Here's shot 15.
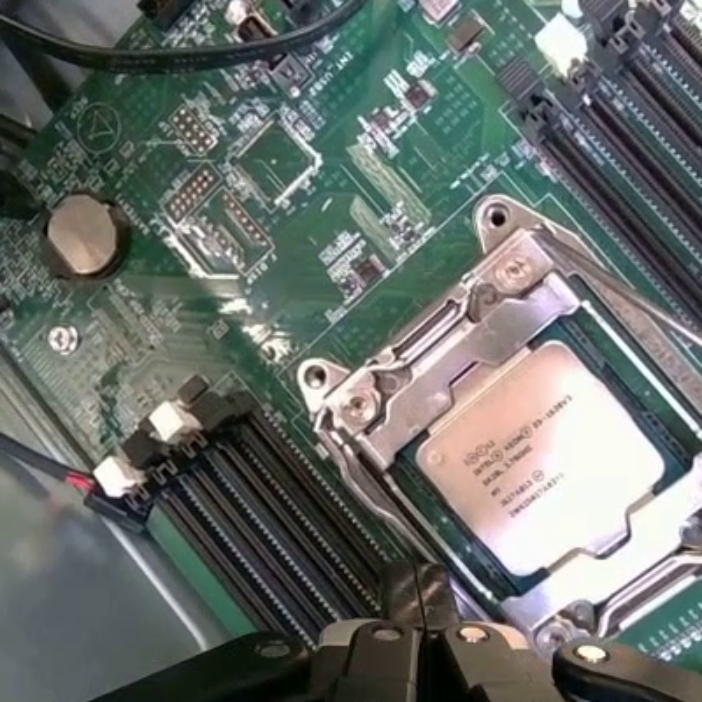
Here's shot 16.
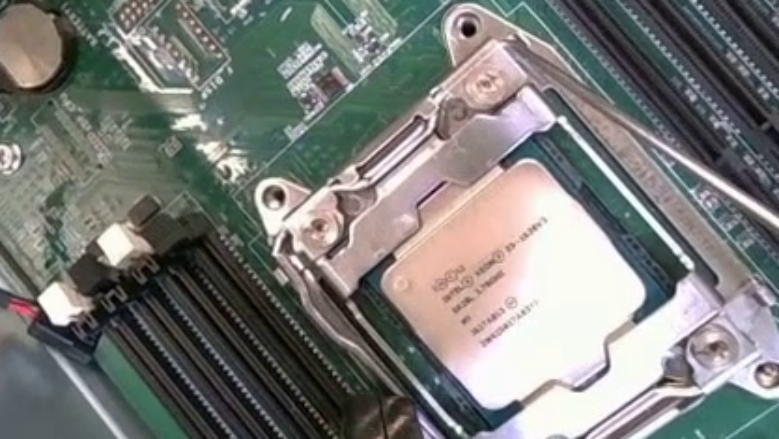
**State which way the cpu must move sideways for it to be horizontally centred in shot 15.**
Left

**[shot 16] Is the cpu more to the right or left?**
Right

